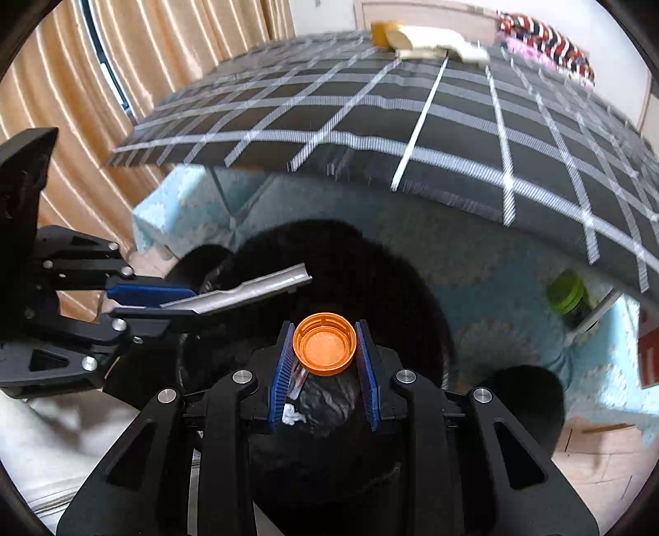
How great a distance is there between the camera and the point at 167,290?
0.130 metres

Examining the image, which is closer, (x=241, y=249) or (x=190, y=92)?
(x=241, y=249)

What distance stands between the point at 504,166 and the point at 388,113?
72 millimetres

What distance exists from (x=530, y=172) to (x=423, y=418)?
0.380 ft

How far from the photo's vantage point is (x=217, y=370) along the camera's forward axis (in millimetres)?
226

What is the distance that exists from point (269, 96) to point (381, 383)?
0.217 metres

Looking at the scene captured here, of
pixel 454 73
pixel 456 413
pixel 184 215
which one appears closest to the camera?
pixel 456 413

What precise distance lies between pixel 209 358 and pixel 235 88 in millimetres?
290

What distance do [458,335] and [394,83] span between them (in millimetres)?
306

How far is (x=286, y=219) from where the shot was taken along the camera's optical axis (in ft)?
1.491

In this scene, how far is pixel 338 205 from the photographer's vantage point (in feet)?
1.434

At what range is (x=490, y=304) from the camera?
0.307 meters

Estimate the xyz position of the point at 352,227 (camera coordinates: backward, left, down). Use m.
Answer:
(-0.207, -0.020, -0.035)

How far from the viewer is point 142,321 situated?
0.342 ft

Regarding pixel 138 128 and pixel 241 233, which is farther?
pixel 241 233

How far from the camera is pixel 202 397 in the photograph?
0.070 meters

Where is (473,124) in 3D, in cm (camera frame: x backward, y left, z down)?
(-10.9, -8.2, -8.2)

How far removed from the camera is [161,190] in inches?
24.75

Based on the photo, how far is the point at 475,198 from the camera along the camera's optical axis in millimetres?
83

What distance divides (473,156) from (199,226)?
1.811 ft

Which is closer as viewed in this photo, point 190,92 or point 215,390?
point 215,390

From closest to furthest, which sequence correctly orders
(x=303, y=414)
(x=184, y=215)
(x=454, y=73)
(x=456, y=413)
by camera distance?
(x=456, y=413), (x=454, y=73), (x=303, y=414), (x=184, y=215)

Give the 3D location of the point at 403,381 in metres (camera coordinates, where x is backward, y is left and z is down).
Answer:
(-0.075, -0.025, 0.037)
